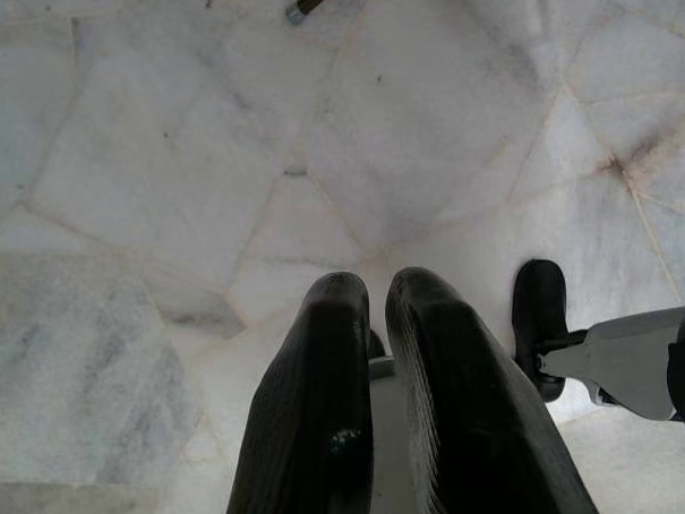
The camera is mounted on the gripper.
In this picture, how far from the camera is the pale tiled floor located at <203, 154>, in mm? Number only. 661
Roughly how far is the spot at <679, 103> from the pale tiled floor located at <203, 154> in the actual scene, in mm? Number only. 701
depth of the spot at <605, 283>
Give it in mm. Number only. 657
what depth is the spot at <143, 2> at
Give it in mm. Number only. 672
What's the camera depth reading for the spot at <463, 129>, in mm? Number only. 660
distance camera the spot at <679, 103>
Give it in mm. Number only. 668
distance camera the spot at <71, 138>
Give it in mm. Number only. 662
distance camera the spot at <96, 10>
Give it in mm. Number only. 672
